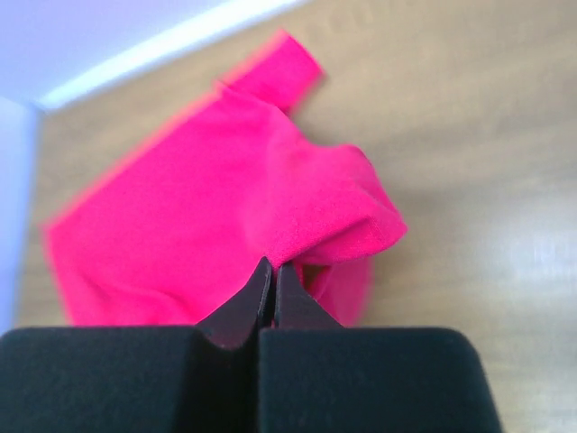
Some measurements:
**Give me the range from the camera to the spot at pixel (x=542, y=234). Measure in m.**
Roughly 0.305 meters.

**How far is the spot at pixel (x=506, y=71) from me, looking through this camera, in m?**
Roughly 0.343 meters.

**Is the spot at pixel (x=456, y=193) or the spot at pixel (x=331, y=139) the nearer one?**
The spot at pixel (x=456, y=193).

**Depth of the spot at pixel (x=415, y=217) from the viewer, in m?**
Roughly 0.356 meters.

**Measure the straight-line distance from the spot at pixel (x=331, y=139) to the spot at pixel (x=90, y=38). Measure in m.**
Roughly 0.456 meters.

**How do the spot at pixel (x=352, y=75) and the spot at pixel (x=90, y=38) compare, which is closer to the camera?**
The spot at pixel (x=352, y=75).

